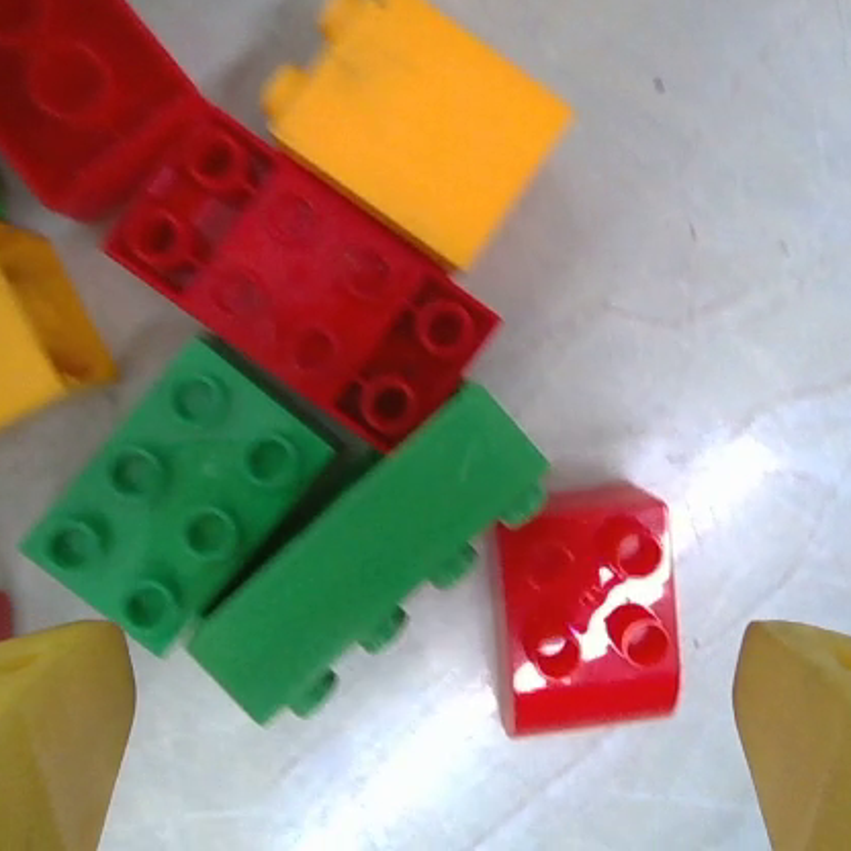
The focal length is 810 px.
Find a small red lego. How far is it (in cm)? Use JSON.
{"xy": [590, 606], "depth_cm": 14.3}
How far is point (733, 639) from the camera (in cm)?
16.6
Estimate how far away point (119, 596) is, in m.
0.14
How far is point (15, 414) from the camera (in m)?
0.12
